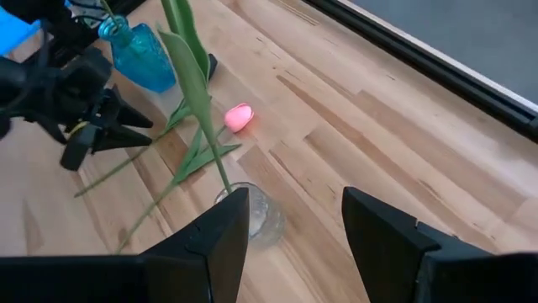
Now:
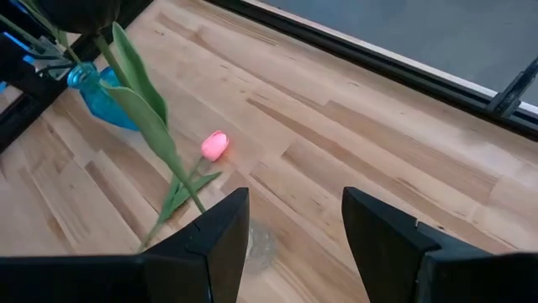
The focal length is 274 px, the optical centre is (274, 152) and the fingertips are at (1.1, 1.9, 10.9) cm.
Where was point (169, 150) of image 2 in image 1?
[204, 106]
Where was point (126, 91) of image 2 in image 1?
[176, 37]
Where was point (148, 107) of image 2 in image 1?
[192, 57]
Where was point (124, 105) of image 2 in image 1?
[171, 51]
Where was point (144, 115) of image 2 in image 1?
[187, 64]
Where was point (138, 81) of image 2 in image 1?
[185, 32]
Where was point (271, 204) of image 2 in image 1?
[286, 184]
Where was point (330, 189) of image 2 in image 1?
[348, 179]
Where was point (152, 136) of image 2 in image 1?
[190, 87]
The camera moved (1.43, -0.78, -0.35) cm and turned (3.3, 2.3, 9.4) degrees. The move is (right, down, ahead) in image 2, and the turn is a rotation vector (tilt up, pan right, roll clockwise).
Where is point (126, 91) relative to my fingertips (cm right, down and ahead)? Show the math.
In image 1: (176, 37)
Lens distortion: small
Without the rotation = (176, 37) rotated by (-3.3, -2.3, -9.4) degrees = (149, 72)
Shift in x = 149 − 126 = 23 px
Pixels from centre = 149 − 274 = -125 px
Depth = (focal length × move right − pixels from centre × move ahead) ÷ shift = (274 × 1.43 − (-125) × (-0.35)) ÷ 23 = (391.82 − 43.75) ÷ 23 = 348.07 ÷ 23 = 15.1 cm
Right of the camera = (x − centre x) × depth ÷ focal length = (126 − 274) × 15.1 ÷ 274 = -8.2 cm
Down from the camera = (y − centre y) × depth ÷ focal length = (91 − 152) × 15.1 ÷ 274 = -3.4 cm
From the fingertips = (right, down, depth) − fingertips = (-8.2, -3.4, 15.1) − (1.1, 1.9, 10.9) = (-9.3, -5.3, 4.2) cm
Is that point where the fingertips would close? no
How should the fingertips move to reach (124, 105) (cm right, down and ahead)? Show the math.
In image 1: (171, 51)
Lens distortion: small
Without the rotation = (171, 51) rotated by (-3.3, -2.3, -9.4) degrees = (146, 86)
Shift in x = 146 − 124 = 22 px
Pixels from centre = 146 − 274 = -128 px
Depth = (focal length × move right − pixels from centre × move ahead) ÷ shift = (274 × 1.43 − (-128) × (-0.35)) ÷ 22 = (391.82 − 44.8) ÷ 22 = 347.02 ÷ 22 = 15.8 cm
Right of the camera = (x − centre x) × depth ÷ focal length = (124 − 274) × 15.8 ÷ 274 = -8.6 cm
Down from the camera = (y − centre y) × depth ÷ focal length = (105 − 152) × 15.8 ÷ 274 = -2.7 cm
From the fingertips = (right, down, depth) − fingertips = (-8.6, -2.7, 15.8) − (1.1, 1.9, 10.9) = (-9.7, -4.6, 4.9) cm
Is that point where the fingertips would close? no
